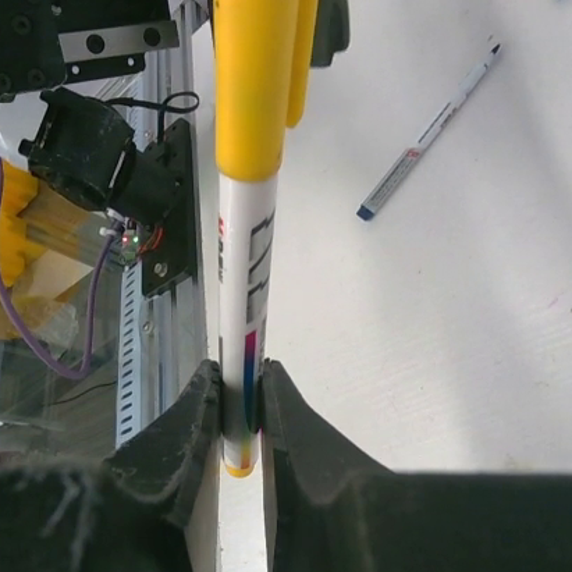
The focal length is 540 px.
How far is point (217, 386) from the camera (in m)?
0.125
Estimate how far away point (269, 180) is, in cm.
8.9
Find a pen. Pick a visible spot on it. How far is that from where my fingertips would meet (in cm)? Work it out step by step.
Where the fingertips would meet: at (243, 371), depth: about 14.9 cm
Pen: at (402, 167), depth: about 35.6 cm
Ahead = object depth - fingertip depth = 35.6 - 14.9 = 20.7 cm
Right of the fingertips: about 10.3 cm
Down from the fingertips: about -10.9 cm
Straight-line distance = sqrt(ahead^2 + right^2 + down^2) = sqrt(20.7^2 + 10.3^2 + (-10.9)^2) = 25.6 cm
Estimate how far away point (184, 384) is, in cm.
45.1
